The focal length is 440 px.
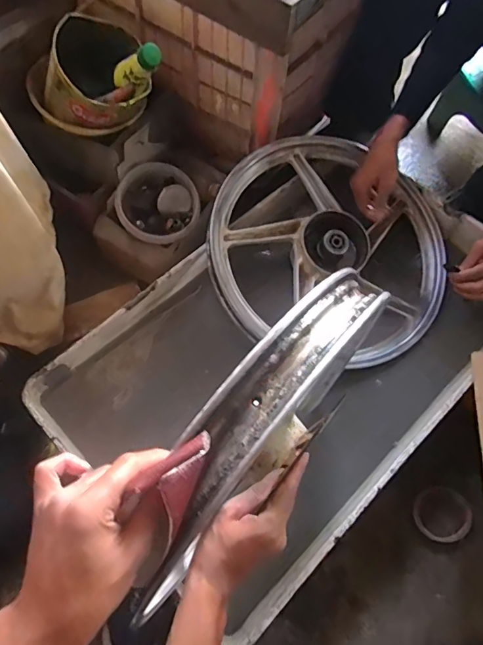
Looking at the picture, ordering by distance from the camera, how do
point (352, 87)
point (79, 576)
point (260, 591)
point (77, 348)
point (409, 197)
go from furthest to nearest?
point (352, 87)
point (409, 197)
point (77, 348)
point (260, 591)
point (79, 576)

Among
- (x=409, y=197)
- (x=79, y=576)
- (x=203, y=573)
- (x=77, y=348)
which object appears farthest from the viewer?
(x=409, y=197)

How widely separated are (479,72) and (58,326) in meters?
1.05

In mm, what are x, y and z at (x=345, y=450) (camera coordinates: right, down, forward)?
(170, 209, 721)

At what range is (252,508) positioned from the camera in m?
0.43

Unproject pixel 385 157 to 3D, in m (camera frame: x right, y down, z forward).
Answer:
(0.251, -0.286, 0.769)

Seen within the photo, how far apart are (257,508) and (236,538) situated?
33mm

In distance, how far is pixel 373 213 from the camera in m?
0.82

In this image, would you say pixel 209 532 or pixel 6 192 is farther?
pixel 6 192

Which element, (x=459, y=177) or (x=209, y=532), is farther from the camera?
(x=459, y=177)

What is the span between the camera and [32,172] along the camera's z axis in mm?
713

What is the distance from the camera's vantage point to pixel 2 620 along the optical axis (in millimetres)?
279

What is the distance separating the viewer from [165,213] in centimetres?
82.6

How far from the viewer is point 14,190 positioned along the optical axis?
2.089ft

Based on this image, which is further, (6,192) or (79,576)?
(6,192)

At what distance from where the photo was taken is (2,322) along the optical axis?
75.2 centimetres

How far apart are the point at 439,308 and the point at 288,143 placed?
0.42 meters

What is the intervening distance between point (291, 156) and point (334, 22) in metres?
0.24

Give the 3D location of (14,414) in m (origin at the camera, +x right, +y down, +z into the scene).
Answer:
(-0.368, 0.149, 0.714)

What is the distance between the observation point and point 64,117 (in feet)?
2.44

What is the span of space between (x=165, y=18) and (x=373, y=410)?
801 millimetres

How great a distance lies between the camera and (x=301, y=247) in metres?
0.80

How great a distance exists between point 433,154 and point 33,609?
1.15m
